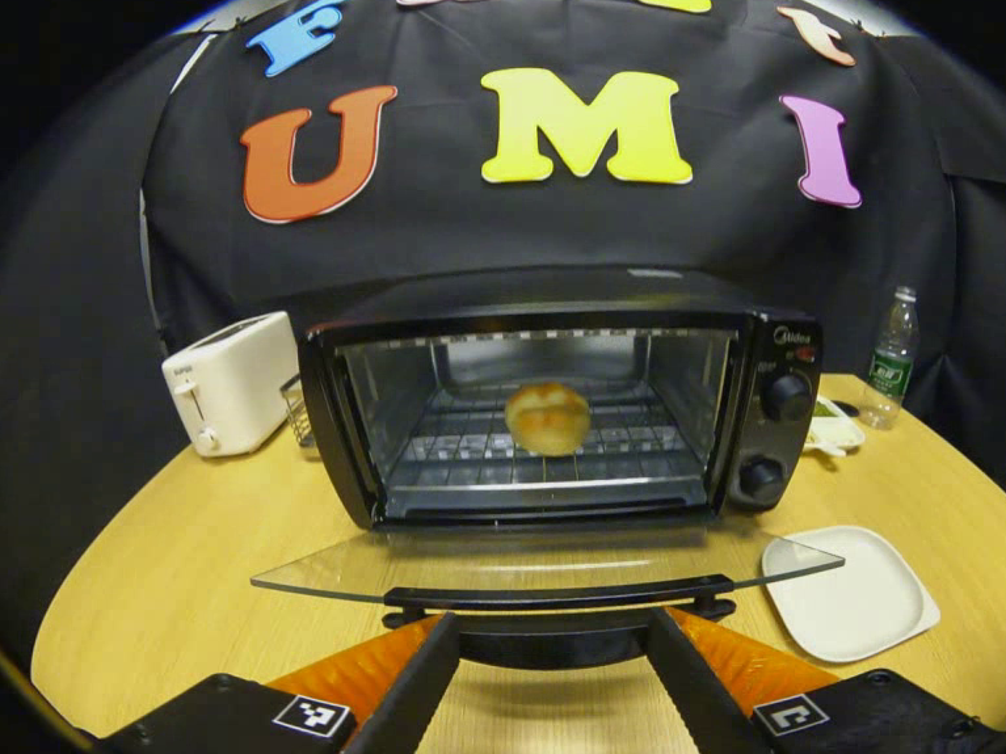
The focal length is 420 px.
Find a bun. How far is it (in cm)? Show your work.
Position in the image: (547, 418)
Edge pixels: (505, 420), (589, 420)
Apparent size = 589 - 505 = 84 px
Actual size ~ 6.6 cm
Depth = focal length * actual size / apparent size = 420 * 6.6 / 84 = 33.0 cm
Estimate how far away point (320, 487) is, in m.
0.387
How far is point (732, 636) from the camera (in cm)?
11.2
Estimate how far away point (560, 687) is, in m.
0.208
